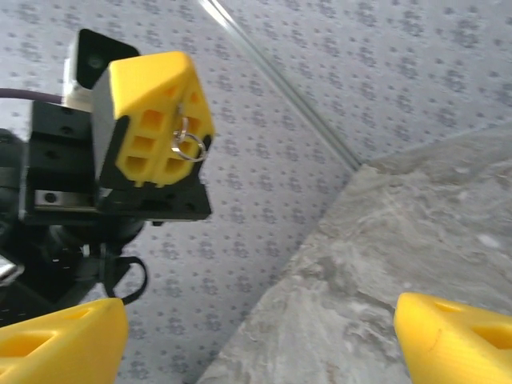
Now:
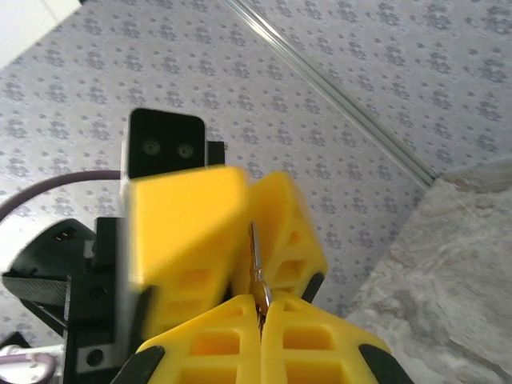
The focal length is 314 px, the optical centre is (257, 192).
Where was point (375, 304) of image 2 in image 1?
[302, 270]
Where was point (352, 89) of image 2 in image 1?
[293, 75]
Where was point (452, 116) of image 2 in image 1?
[376, 107]
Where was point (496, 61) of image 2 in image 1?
[410, 59]
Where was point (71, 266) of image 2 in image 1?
moved
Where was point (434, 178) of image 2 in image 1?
[360, 164]
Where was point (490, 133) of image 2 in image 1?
[404, 124]
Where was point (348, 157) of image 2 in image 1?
[286, 139]
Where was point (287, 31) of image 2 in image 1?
[236, 13]
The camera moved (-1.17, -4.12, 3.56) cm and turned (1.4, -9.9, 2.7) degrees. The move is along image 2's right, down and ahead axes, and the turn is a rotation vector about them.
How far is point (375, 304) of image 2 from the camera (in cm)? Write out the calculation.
In image 1: (302, 270)
Lens distortion: small
Without the rotation = (302, 270) rotated by (-1.4, 9.9, -2.7) degrees = (364, 278)
Shift in y = 278 - 304 = -26 px
Pixels from centre = 278 - 192 = 86 px
Depth = (focal length * move down - pixels from centre * move ahead) / shift = (314 * (-4.12) - 86 * 3.56) / (-26) = (-1293.68 - 306.16) / (-26) = -1599.84 / (-26) = 61.5 cm
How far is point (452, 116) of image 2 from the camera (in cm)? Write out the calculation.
In image 1: (376, 107)
Lens distortion: small
Without the rotation = (376, 107) rotated by (-1.4, 9.9, -2.7) degrees = (438, 101)
Shift in y = 101 - 116 = -15 px
Pixels from centre = 101 - 192 = -91 px
Depth = (focal length * move down - pixels from centre * move ahead) / shift = (314 * (-4.12) - (-91) * 3.56) / (-15) = (-1293.68 - (-323.96)) / (-15) = -969.72 / (-15) = 64.6 cm
